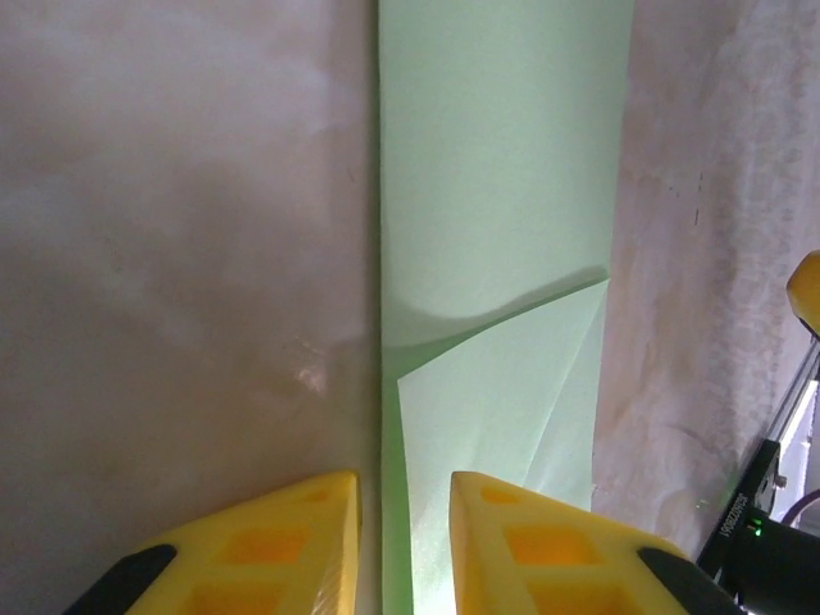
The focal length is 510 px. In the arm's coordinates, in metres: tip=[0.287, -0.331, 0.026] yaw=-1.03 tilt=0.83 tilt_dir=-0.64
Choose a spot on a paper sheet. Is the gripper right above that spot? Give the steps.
Paper sheet: at (500, 180)
Spot straight below the gripper: (369, 476)
Error right in the image ≈ 0.038 m
Error up in the image ≈ 0.060 m
Image right, in the arm's axes = (cos(yaw), sin(yaw)) = (cos(-1.03), sin(-1.03)) = (0.515, -0.857)
Image up, in the arm's axes = (-sin(yaw), cos(yaw)) = (0.857, 0.515)
Move = error right × image right + error up × image up = 0.038 × (0.515, -0.857) + 0.060 × (0.857, 0.515) = (0.071, -0.002) m
New position = tip + move = (0.287, -0.331) + (0.071, -0.002) = (0.358, -0.333) m
Length of the move = √(0.071² + (-0.002)²) = 0.071 m
Lined up (within 0.02 m)? 0.071 ≥ 0.02, so no
